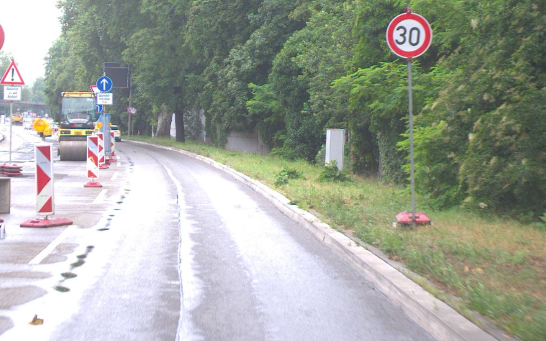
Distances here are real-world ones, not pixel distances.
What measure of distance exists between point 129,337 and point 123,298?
7.77 ft

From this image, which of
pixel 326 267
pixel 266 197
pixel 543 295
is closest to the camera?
pixel 543 295

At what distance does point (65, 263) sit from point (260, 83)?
162 feet

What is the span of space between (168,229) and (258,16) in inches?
1916

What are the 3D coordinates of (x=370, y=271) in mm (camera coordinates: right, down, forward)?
(1022, 1055, 15142)

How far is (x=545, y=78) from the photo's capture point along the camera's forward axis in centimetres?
2289

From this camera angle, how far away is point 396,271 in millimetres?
13860

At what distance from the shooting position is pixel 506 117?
23.1 meters

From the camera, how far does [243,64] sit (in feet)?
216

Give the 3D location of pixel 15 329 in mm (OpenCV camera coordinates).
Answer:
(-1898, 1166, 10557)

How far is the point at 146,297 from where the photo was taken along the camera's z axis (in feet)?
41.7

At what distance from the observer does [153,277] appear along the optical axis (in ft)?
47.3

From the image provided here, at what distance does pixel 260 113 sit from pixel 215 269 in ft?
169

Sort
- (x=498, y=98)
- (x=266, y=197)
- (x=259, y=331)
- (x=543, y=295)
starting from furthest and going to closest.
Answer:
(x=266, y=197), (x=498, y=98), (x=543, y=295), (x=259, y=331)

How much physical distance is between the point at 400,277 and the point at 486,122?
1078cm

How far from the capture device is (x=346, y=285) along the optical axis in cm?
1394

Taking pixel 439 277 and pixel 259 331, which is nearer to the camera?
pixel 259 331

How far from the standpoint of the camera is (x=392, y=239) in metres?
17.2

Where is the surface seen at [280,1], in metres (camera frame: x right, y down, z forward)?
(0.35, -7.56, 64.28)

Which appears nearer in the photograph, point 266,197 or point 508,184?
point 508,184

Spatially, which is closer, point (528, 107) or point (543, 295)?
point (543, 295)

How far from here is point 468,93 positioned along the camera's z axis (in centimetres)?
2417

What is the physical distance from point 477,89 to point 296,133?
3758 centimetres
